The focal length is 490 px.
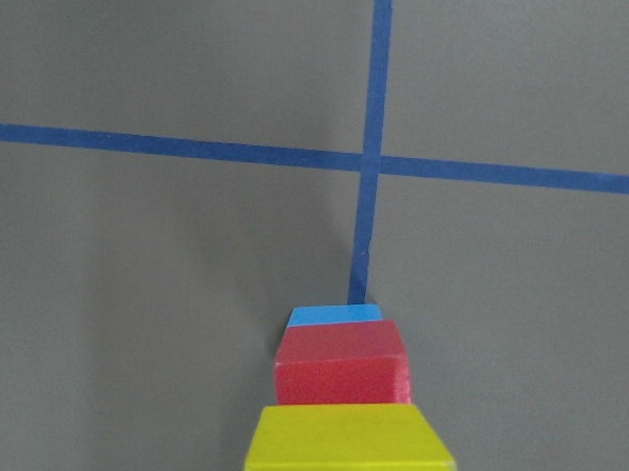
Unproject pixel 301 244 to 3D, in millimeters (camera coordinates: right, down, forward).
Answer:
(-8, 5, 278)

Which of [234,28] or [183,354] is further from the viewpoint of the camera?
[183,354]

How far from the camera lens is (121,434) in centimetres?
29.7

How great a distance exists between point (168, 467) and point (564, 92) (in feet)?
1.028

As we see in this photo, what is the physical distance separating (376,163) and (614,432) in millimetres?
207

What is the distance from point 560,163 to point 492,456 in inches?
6.79

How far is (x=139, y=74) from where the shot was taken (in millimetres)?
270

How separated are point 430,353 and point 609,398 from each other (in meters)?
0.105

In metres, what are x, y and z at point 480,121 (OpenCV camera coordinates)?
(0.090, -0.062, 0.265)

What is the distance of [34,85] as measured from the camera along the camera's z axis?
0.273 meters

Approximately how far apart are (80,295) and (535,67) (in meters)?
0.285

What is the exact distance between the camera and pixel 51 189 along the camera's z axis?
28.0 cm

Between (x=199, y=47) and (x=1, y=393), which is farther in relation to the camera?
(x=1, y=393)

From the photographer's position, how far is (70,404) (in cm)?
29.6

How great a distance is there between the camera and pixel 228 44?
0.266 meters

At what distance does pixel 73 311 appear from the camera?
0.289m

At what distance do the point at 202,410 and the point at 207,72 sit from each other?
0.645ft

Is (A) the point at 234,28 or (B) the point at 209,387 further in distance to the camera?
(B) the point at 209,387

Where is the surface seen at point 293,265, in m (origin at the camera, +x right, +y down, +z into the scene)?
(-0.012, 0.017, 0.280)

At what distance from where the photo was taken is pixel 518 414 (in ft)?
0.932

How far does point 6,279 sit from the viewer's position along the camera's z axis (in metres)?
0.288
